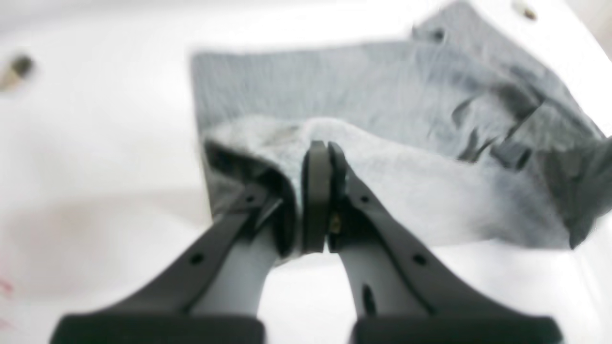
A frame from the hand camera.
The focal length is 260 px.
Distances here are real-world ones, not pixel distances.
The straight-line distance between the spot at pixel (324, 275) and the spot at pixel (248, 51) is 32.7 cm.
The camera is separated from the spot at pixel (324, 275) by 26.7 cm.
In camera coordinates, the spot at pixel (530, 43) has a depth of 45.0 cm.
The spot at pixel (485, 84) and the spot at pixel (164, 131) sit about 45.1 cm from each other.
